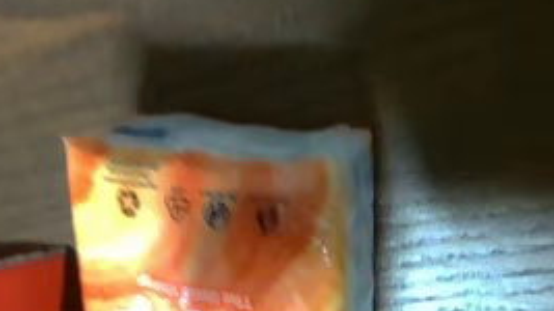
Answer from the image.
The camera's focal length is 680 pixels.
The camera sees the spot at (x=432, y=139) at a depth of 119mm.
Of the spot at (x=171, y=71) and the spot at (x=330, y=301), the more remote from the camera is the spot at (x=171, y=71).
The vector from the spot at (x=418, y=200) to the spot at (x=98, y=9) has a length of 73mm.
The z-distance from the camera to the spot at (x=328, y=42) is 121mm.
In this image, the depth of the spot at (x=418, y=200) is roughly 122mm.
The estimated distance from the spot at (x=171, y=71) to the spot at (x=328, y=42) is 32mm.
Between the spot at (x=86, y=193) and the spot at (x=98, y=9), the nearer to the camera turns out to be the spot at (x=86, y=193).
Between the spot at (x=432, y=139) and the spot at (x=86, y=193), the distance is 60mm.
